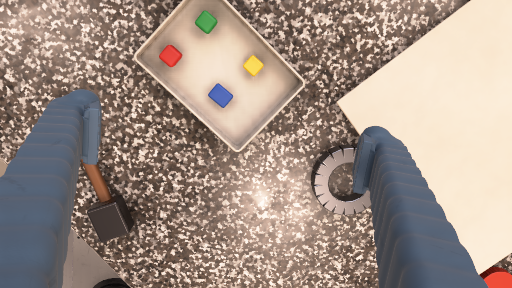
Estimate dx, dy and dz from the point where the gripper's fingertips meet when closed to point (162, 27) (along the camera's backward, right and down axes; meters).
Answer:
(-0.179, -0.096, -0.138)

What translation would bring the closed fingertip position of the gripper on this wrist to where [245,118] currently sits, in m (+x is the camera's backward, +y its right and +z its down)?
(-0.233, 0.004, -0.030)

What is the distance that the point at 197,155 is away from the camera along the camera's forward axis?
547 mm

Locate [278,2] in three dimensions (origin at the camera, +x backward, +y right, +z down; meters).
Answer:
(-0.506, 0.029, -0.182)

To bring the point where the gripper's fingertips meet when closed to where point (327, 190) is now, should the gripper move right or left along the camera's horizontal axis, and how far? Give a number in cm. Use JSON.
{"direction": "right", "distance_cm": 11.8}

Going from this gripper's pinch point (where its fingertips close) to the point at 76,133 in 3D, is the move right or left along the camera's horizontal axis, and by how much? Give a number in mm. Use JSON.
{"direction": "left", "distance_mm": 75}

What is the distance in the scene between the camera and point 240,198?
567 mm

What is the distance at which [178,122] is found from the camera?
53.4cm

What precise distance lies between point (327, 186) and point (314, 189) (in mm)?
19

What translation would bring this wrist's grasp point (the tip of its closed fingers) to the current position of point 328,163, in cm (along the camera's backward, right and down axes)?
(-23.8, 11.8, 3.1)

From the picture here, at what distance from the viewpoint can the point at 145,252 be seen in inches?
22.73

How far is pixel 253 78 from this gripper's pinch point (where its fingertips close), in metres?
0.236

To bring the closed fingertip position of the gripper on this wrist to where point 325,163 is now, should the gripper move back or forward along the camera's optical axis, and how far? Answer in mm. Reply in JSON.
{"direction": "forward", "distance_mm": 237}

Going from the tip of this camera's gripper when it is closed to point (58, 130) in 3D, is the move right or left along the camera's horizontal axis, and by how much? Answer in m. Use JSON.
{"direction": "left", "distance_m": 0.081}

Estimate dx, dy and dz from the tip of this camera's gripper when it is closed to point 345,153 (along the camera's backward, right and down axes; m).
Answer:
(-0.236, 0.141, 0.017)

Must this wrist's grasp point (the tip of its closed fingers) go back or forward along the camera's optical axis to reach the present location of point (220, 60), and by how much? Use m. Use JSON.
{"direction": "forward", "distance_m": 0.212}

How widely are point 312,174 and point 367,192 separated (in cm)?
8.1

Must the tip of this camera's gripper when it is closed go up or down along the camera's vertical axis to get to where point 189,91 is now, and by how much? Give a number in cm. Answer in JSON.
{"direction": "up", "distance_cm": 6.5}

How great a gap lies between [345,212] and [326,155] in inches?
3.49

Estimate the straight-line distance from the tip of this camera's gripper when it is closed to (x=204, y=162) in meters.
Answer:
0.256
